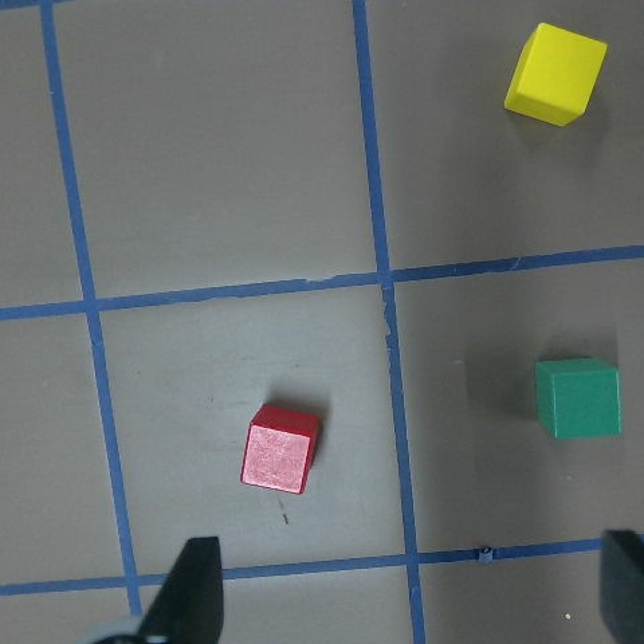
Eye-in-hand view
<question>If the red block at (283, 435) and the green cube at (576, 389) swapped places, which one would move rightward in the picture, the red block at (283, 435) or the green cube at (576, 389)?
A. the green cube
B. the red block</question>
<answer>B</answer>
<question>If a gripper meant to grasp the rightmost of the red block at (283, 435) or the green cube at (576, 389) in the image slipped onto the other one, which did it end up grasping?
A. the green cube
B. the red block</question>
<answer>B</answer>
